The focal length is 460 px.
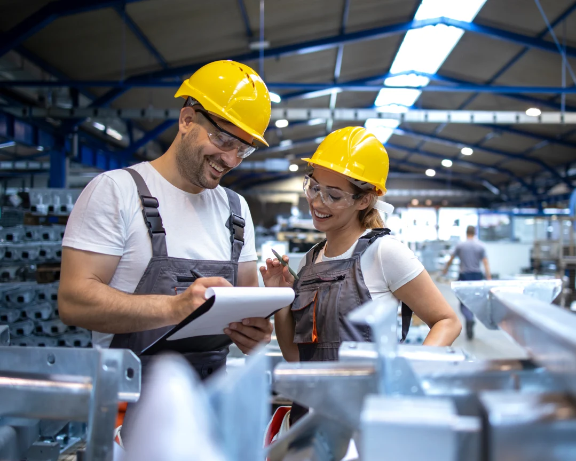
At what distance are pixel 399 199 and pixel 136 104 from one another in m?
18.4

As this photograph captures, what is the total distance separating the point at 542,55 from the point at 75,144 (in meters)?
9.21

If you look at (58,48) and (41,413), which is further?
(58,48)

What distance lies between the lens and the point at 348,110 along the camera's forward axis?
362 inches

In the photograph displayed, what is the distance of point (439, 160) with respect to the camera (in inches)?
786

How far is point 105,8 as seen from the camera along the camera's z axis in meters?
5.77

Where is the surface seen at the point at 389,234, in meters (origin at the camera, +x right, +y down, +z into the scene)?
(0.42, 0.02, 1.92)

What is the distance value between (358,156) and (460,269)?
704 centimetres

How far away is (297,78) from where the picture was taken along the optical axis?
1040 cm

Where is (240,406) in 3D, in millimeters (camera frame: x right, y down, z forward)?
(-62, 231, 603)

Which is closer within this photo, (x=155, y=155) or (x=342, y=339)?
(x=342, y=339)

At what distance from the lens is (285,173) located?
2400cm

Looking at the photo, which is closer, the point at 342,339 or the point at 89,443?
the point at 89,443

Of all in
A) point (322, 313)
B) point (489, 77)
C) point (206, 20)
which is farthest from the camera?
point (489, 77)

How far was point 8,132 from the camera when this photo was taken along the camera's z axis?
25.6 feet

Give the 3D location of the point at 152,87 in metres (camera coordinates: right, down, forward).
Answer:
(-2.59, -2.72, 8.77)

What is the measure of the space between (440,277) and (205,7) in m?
9.33

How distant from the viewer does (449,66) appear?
1054 cm

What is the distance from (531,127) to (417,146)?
5343mm

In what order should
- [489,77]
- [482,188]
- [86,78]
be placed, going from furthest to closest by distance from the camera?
[482,188]
[489,77]
[86,78]

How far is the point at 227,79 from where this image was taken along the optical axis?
5.81 feet

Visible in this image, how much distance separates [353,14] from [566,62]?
13.4ft

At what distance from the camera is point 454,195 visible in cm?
2428
